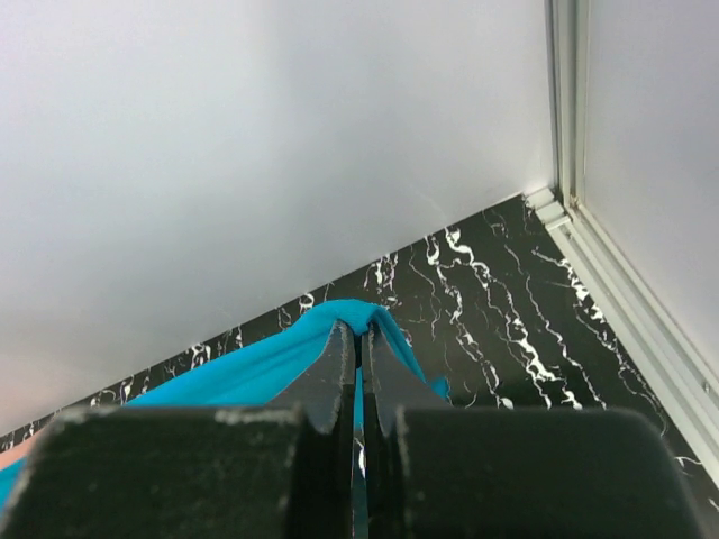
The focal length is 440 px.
Point [39, 389] has a depth from the camera of 75.6 cm.
Relative to the camera, point [287, 213] sits at a depth of 57.6 cm.
From where the picture was taken, point [185, 66] is about 39.6 cm away.
